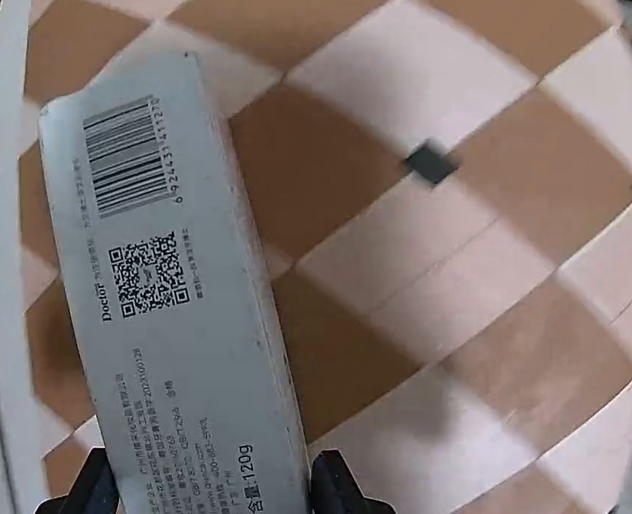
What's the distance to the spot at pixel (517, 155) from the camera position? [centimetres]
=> Roughly 13.4 cm from the viewpoint.
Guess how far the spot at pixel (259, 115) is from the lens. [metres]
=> It's 0.140 m away.
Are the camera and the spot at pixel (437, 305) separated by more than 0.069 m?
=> Yes
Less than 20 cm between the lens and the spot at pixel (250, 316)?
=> Yes
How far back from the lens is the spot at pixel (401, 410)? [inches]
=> It's 5.3 in away.
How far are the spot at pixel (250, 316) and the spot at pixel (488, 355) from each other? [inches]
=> The distance is about 3.0 in.
